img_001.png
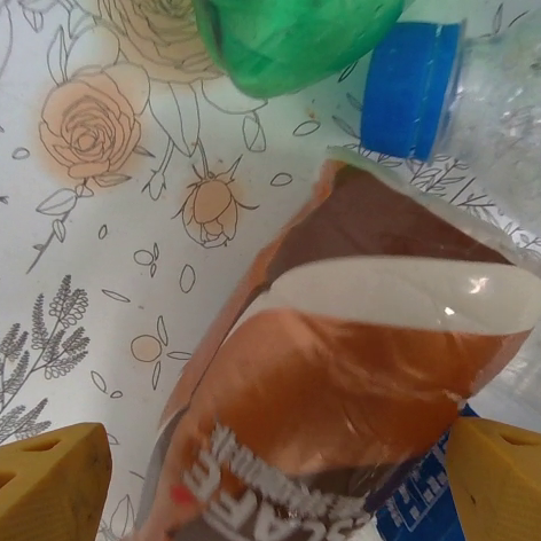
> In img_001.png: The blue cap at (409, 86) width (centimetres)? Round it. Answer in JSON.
{"estimate_cm": 2}
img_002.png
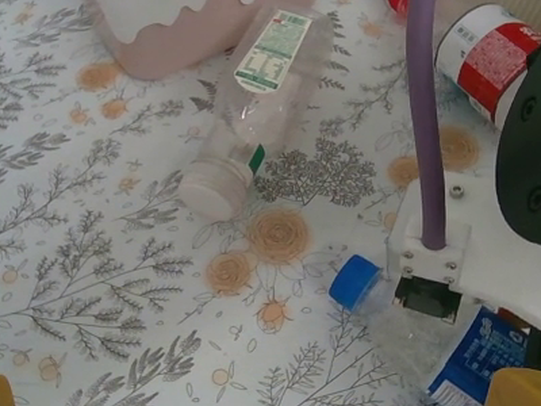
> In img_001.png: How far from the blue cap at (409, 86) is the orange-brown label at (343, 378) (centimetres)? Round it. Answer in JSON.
{"estimate_cm": 6}
